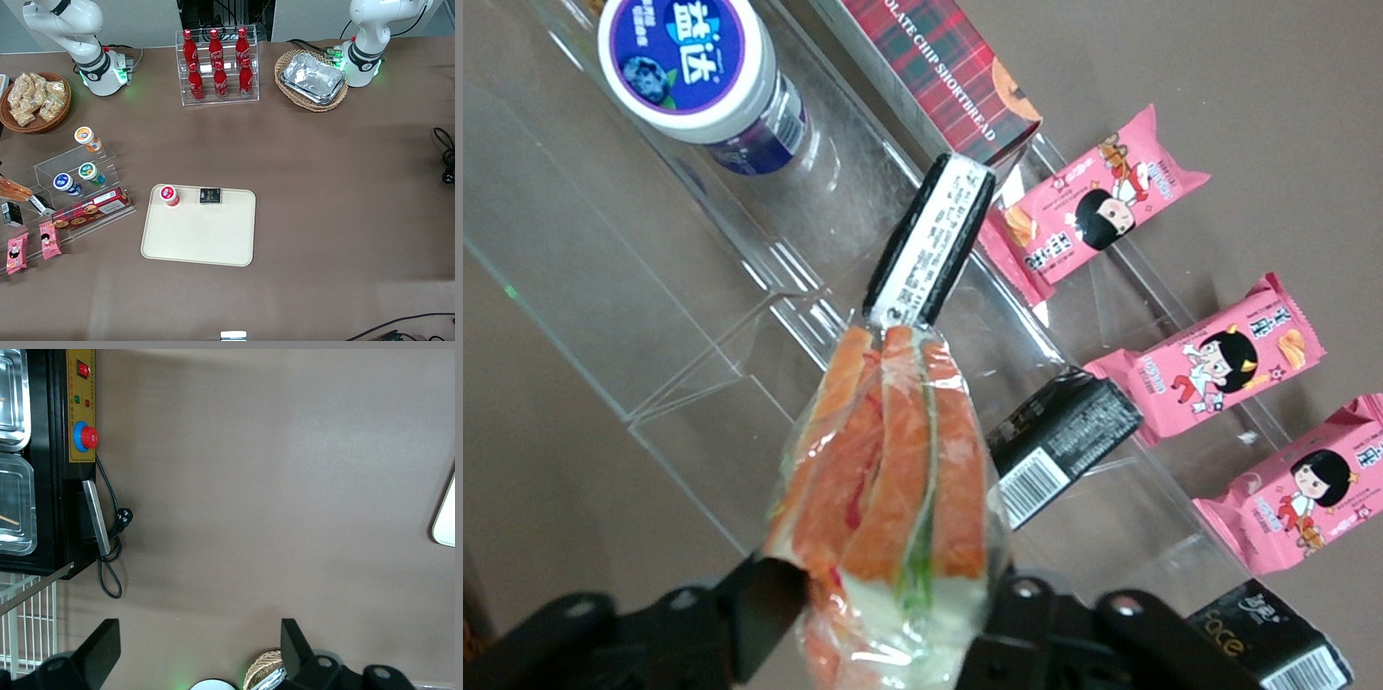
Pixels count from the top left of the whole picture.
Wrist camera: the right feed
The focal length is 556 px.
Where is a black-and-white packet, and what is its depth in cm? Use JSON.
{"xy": [926, 241], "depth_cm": 21.6}
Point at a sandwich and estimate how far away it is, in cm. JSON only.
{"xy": [889, 497], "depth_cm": 13.5}
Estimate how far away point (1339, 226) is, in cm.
36.5
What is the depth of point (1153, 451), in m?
0.368
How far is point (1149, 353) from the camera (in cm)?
30.1
